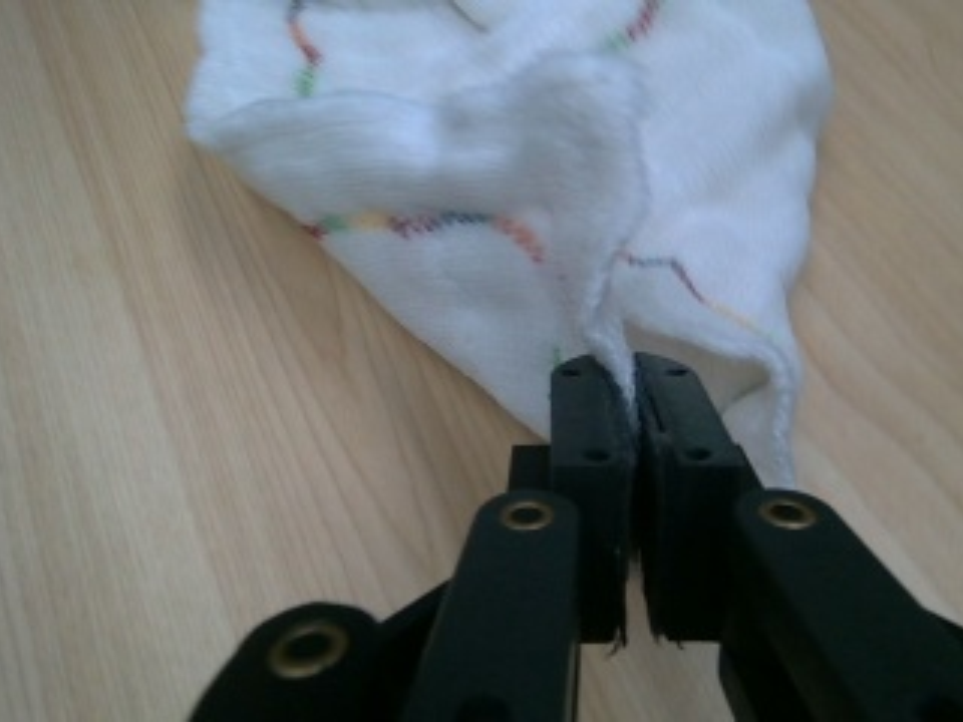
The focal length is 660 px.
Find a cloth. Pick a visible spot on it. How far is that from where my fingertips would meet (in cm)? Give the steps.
Where the fingertips would meet: at (616, 398), depth ~ 11.2 cm
Cloth: at (464, 142), depth ~ 15.2 cm
Ahead = object depth - fingertip depth = 15.2 - 11.2 = 4.0 cm
Right of the fingertips ~ -3.2 cm
Down from the fingertips ~ -5.7 cm
Straight-line distance = sqrt(ahead**2 + right**2 + down**2) = sqrt(4.0**2 + (-3.2)**2 + (-5.7)**2) = 7.7 cm
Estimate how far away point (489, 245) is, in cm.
14.8
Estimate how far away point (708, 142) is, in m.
0.18
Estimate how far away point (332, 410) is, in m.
0.15
